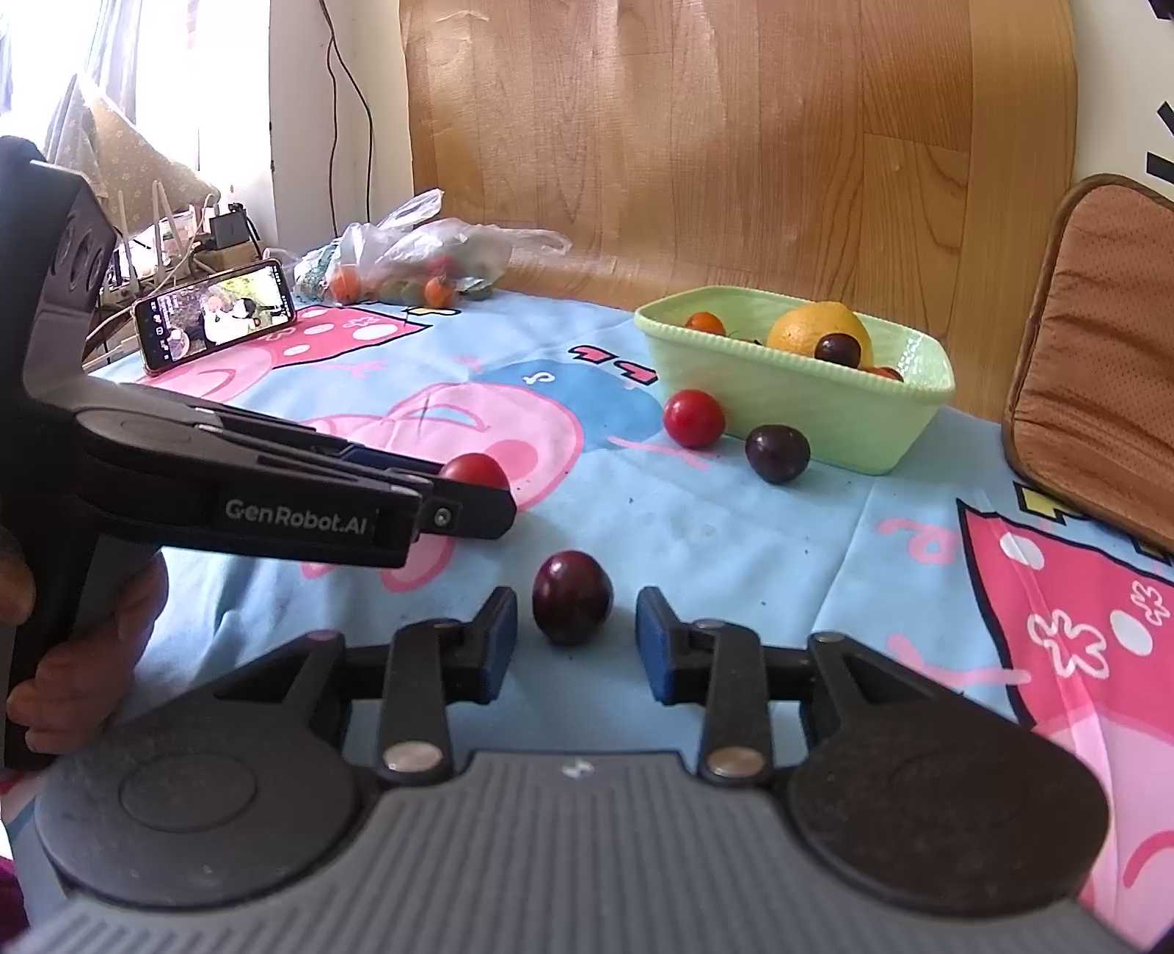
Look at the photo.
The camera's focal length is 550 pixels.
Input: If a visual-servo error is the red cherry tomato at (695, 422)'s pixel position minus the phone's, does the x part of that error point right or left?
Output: Right
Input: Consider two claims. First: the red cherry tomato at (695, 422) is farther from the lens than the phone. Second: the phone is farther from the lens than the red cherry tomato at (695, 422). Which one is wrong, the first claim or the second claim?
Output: The first claim
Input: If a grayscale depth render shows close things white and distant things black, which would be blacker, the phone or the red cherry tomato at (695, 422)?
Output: The phone
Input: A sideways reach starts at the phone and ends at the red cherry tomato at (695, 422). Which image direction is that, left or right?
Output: Right
